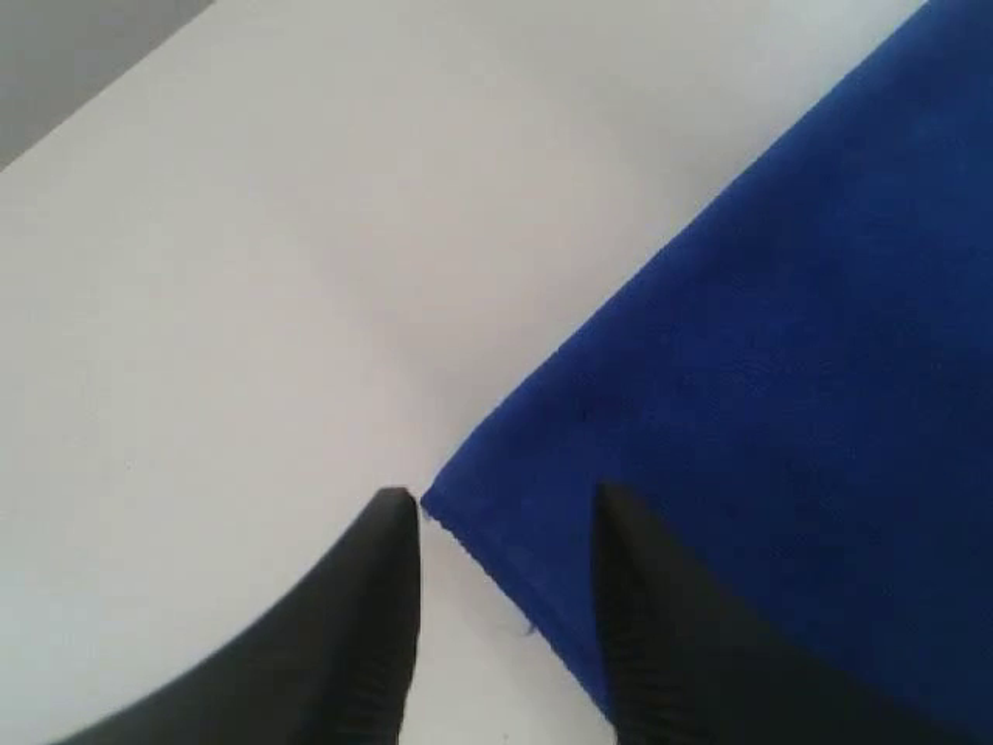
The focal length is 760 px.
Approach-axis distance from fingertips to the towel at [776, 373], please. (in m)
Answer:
~0.079 m.
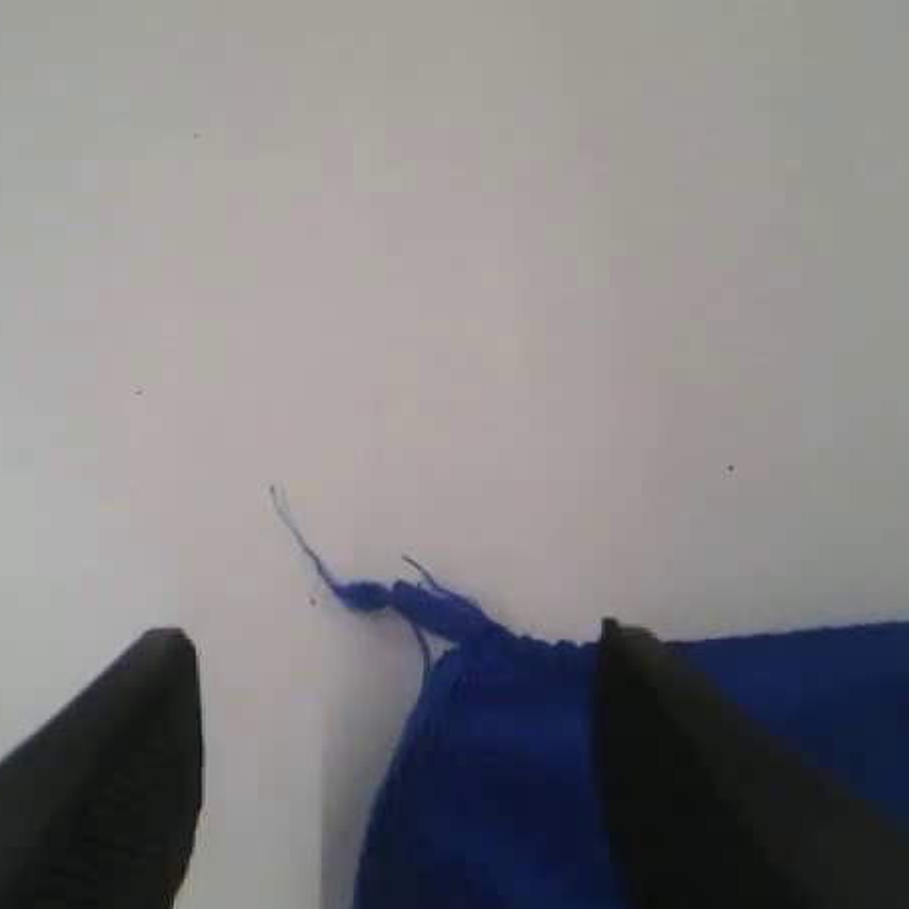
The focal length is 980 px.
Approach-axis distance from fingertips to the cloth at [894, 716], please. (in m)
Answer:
~0.039 m.
